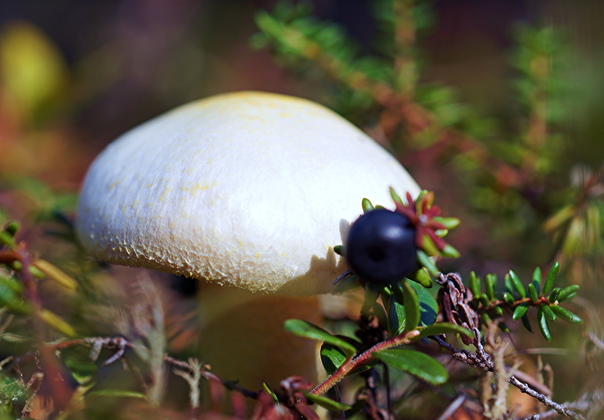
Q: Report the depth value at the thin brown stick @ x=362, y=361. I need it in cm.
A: 5.2 cm or so.
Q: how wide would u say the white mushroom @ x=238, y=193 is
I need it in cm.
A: I'd say 4.3 cm.
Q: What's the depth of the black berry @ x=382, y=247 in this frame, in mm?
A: It's about 49 mm away.
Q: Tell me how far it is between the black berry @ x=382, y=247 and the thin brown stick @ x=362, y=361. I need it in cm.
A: approx 1.3 cm
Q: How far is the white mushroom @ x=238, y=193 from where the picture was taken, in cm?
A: I'd estimate 5.8 cm.
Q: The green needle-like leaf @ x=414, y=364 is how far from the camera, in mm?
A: Around 48 mm.
